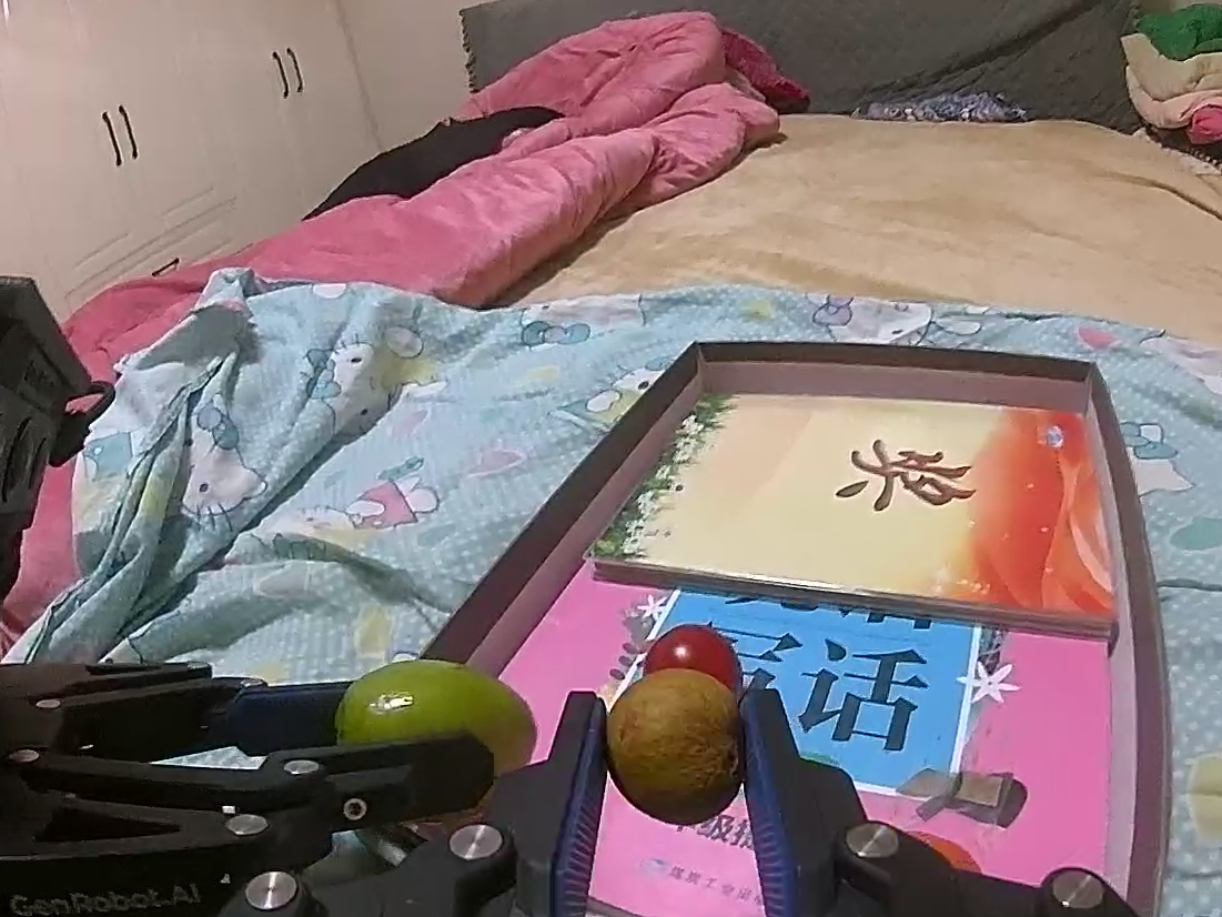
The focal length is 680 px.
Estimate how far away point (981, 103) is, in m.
1.31
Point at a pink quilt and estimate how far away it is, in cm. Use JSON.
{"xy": [527, 211], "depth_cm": 65.5}
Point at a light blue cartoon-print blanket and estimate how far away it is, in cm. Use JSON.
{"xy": [299, 482], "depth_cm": 39.4}
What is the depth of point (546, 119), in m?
1.29
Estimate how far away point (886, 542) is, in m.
0.25
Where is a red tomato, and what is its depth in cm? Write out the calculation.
Position in the image: (687, 647)
Edges: (653, 643), (738, 664)
Apparent size = √((738 - 653)² + (664 - 643)²) = 88 px
Actual size ≈ 2.7 cm
Distance from the camera = focal length × actual size / apparent size = 680 × 2.7 / 88 = 20.9 cm
